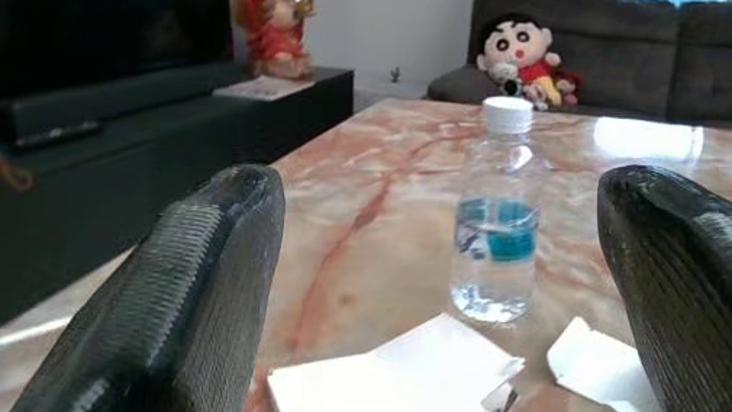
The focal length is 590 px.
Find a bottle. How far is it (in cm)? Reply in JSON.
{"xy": [502, 173], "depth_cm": 33.9}
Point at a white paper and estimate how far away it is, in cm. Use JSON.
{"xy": [592, 364], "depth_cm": 31.4}
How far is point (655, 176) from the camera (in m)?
0.089
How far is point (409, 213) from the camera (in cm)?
51.9
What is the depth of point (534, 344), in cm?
33.9
